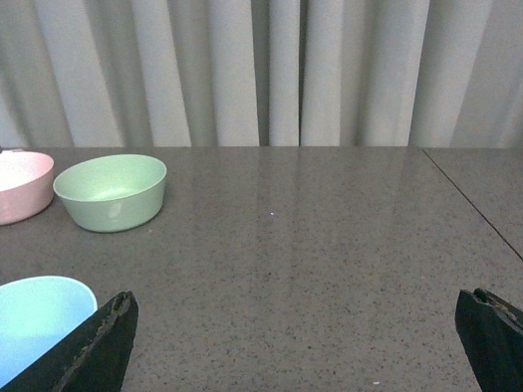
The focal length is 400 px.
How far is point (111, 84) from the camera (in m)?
0.606
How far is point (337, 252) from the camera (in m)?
0.379
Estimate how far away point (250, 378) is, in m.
0.259
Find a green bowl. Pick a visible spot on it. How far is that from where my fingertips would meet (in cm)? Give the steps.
Where the fingertips would meet: pixel (284, 299), depth ≈ 10.0 cm
Green bowl: pixel (101, 191), depth ≈ 47.8 cm
Ahead = object depth − fingertip depth = 47.8 − 10.0 = 37.8 cm
Right of the fingertips ≈ -19.2 cm
Down from the fingertips ≈ -4.6 cm
Straight-line distance = √(ahead² + right² + down²) = √(37.8² + (-19.2)² + (-4.6)²) = 42.6 cm
